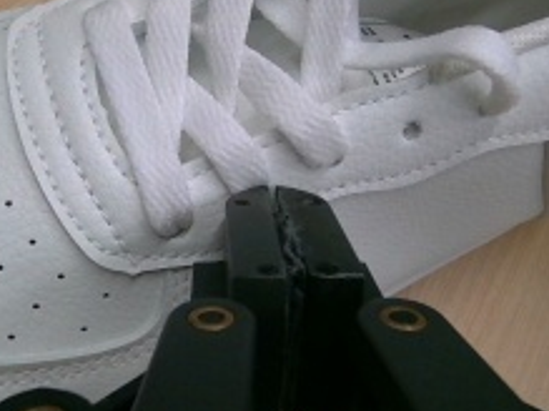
please estimate depth for the spot at pixel (495, 124)
Report lengths in metres. Return JSON.
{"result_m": 0.125}
Tell me the distance between the camera and the spot at pixel (261, 204). Report lengths in metres. Return JSON.
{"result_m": 0.103}
Give me the range from the camera to the spot at pixel (139, 63). Report lengths in metres. Return JSON.
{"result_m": 0.108}
